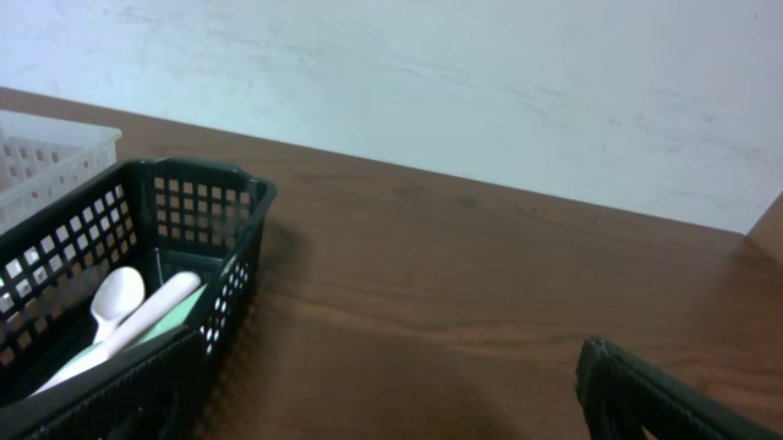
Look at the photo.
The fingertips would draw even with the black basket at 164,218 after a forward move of 23.8cm.
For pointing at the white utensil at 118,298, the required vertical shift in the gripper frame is down.
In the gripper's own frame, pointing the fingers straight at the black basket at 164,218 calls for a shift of 19.5cm left and 7.1cm down.
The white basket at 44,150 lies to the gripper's left.
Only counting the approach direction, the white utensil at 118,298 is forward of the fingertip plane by 16.8cm.
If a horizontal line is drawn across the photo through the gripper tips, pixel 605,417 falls below it.
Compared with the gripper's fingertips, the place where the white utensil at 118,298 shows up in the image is higher.
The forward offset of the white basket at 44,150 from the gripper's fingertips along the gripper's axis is 26.2cm.
